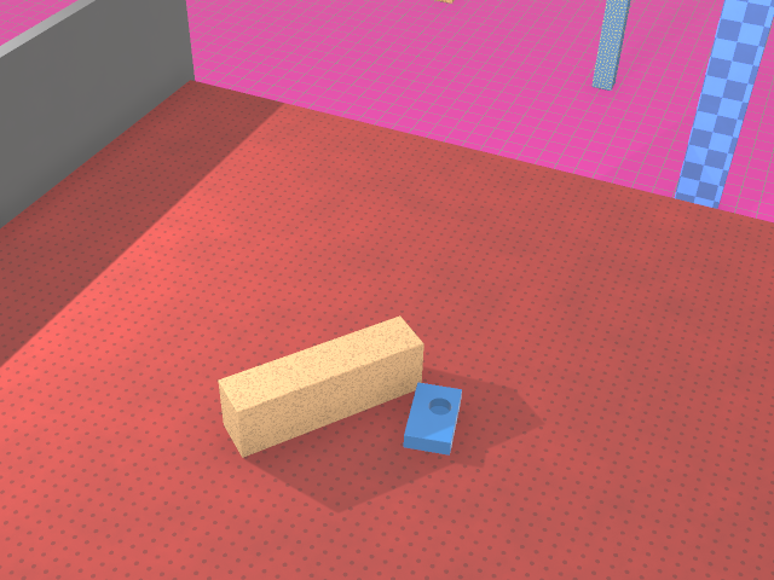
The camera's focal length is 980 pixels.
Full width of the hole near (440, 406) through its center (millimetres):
23 mm
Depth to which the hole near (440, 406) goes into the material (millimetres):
11 mm
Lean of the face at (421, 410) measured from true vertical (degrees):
89 deg
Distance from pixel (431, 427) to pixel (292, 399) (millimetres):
139 mm
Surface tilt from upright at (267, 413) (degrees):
0 deg
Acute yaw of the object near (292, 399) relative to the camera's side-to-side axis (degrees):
29 deg
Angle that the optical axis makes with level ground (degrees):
40 deg
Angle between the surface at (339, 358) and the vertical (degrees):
90 deg
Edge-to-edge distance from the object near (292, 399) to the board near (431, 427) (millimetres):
5 mm
